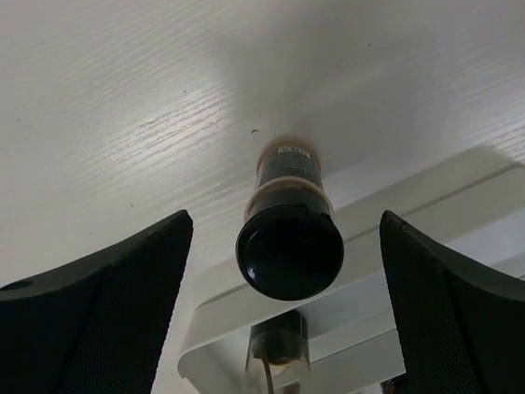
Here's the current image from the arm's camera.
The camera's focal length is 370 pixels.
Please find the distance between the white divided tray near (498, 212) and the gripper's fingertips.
13.1 centimetres, roughly.
